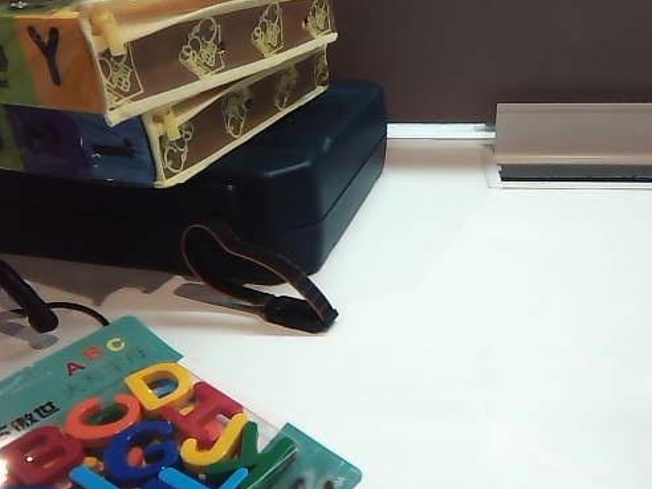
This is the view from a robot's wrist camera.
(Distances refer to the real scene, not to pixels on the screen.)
* **straight-line distance point (437, 304) to point (473, 153):** 31.5 cm
* **depth order point (198, 86) vs point (92, 78) - farther:** point (198, 86)
* **distance to point (325, 93) minus distance to point (101, 347):** 24.3 cm
* **nearest to cam (point (443, 428)|point (437, 304)):** point (443, 428)
* **range to point (473, 153):** 67.7 cm
* **real distance point (325, 93) to point (443, 428):** 36.3 cm
